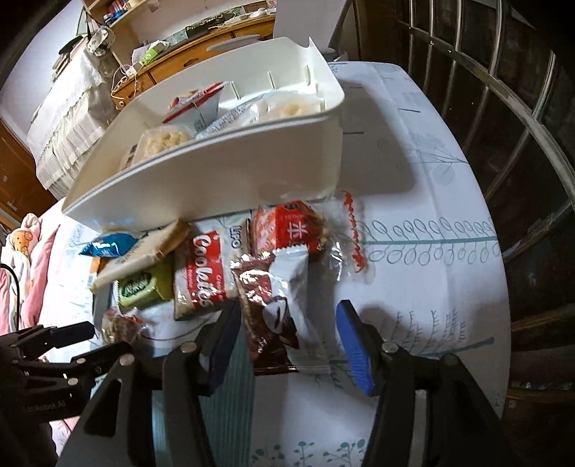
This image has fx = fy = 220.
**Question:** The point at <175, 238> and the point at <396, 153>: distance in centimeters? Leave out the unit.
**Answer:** 22.2

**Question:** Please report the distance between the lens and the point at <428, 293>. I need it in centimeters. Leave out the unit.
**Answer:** 13.7

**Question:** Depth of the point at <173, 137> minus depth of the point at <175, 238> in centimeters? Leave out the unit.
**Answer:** 3.1

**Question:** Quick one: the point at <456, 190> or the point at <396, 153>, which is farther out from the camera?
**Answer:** point at <396, 153>

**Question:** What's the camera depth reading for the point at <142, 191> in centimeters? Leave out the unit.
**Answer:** 15.1

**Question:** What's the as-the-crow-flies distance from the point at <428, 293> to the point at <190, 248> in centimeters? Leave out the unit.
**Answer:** 19.2

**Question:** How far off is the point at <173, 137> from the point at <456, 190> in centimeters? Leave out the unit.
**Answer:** 29.6

